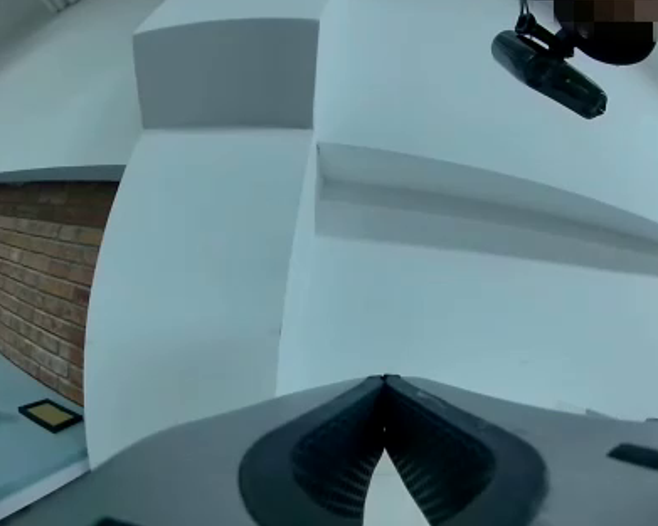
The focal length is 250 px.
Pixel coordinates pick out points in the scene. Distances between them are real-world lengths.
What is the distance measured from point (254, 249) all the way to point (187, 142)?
0.965 feet

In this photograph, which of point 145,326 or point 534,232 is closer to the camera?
point 145,326

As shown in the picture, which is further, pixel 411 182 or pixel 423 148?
pixel 411 182

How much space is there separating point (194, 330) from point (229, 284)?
97mm

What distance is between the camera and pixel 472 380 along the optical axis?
21.09 inches

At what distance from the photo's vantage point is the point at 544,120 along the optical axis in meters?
0.512

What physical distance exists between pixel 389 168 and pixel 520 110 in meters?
0.466

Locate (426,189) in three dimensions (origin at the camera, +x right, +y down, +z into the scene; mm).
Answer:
(231, -180, 566)

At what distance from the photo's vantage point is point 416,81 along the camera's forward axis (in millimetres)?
539

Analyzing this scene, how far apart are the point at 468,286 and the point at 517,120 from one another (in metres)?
0.483

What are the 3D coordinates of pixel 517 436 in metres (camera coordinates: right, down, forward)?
(0.044, 0.044, 0.045)

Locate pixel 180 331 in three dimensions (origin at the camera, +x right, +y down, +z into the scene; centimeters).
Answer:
(-25.2, 11.5, 40.8)

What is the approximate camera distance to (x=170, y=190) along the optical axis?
467 mm

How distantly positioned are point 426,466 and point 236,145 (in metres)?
0.553

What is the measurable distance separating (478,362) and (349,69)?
0.817 metres

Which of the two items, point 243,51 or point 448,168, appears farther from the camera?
point 448,168

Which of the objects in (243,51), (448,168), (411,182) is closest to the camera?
(243,51)

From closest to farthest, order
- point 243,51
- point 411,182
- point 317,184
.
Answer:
point 243,51
point 411,182
point 317,184

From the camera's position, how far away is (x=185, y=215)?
453 millimetres

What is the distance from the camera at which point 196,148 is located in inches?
19.06

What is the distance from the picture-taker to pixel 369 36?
1.917 feet

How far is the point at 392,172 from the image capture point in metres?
0.515

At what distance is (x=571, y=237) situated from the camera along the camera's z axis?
1.944 ft
